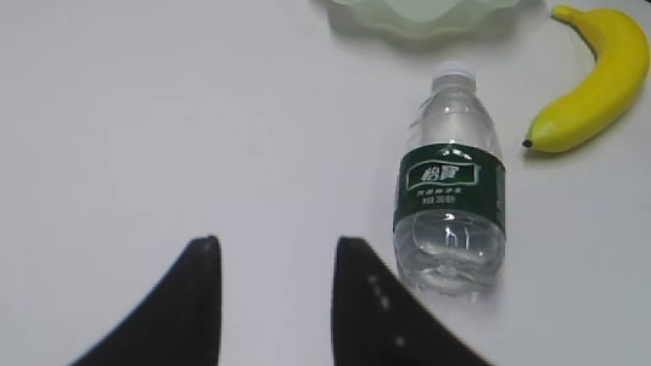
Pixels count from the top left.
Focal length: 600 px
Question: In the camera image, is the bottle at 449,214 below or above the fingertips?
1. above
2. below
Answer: 1

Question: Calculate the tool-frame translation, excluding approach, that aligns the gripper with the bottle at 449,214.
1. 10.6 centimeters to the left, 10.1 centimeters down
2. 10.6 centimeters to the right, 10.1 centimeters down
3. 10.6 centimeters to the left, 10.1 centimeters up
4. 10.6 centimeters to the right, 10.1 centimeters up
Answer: 2

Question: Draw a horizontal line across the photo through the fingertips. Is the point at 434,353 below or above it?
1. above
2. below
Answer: 2

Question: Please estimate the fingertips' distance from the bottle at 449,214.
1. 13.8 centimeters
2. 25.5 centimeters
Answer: 2

